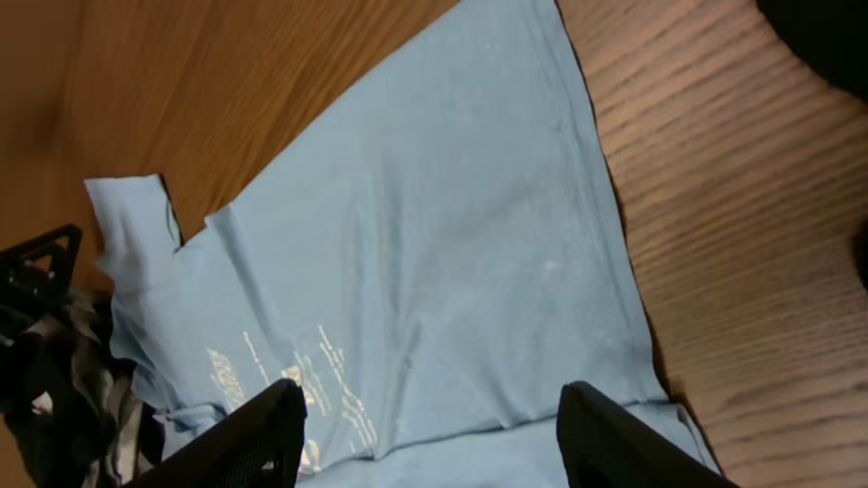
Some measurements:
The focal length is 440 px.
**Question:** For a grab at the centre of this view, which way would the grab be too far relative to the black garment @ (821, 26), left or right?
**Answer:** left

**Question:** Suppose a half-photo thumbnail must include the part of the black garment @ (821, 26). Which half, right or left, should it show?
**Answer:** right

